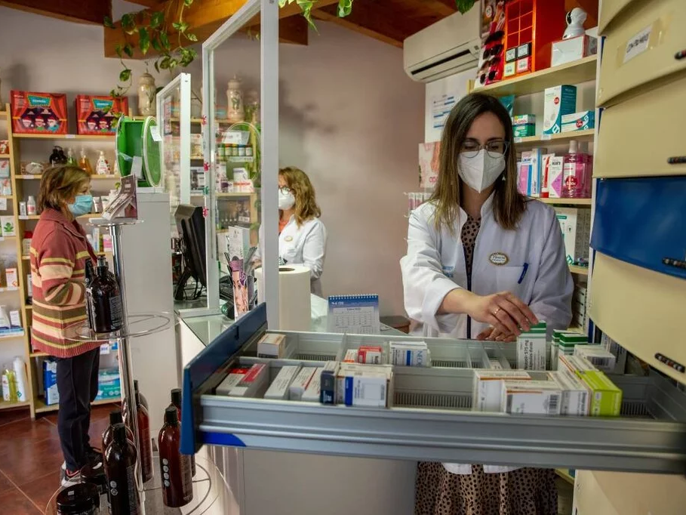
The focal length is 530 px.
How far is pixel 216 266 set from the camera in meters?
2.77

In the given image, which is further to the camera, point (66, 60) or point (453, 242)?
point (66, 60)

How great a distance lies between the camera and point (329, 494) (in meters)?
1.75

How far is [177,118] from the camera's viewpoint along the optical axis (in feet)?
12.4

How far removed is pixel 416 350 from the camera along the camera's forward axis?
0.99 meters

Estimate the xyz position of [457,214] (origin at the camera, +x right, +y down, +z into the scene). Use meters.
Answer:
(0.37, -0.14, 1.72)

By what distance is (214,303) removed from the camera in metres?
2.83

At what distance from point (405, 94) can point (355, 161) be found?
0.96 meters

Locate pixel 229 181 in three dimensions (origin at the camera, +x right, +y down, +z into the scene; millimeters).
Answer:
(-576, -386, 2680)

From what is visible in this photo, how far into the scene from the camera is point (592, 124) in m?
2.74

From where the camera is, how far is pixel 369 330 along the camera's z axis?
4.76ft

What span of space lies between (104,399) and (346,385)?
4.60m

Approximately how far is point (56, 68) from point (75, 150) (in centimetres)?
73

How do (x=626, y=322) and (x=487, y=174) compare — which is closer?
(x=626, y=322)

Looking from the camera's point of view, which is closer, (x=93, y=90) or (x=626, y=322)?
(x=626, y=322)

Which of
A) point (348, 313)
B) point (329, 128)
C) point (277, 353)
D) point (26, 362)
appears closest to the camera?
point (277, 353)

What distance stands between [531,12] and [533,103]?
1.89 ft

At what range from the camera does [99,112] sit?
4.64m

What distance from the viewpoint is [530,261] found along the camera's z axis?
1704 mm

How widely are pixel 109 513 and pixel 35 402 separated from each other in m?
3.46

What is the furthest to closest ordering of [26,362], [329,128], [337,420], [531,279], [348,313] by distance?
[329,128] → [26,362] → [531,279] → [348,313] → [337,420]

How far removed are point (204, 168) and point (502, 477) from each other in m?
1.96

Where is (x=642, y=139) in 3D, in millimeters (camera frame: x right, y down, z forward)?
(482, -190, 849)
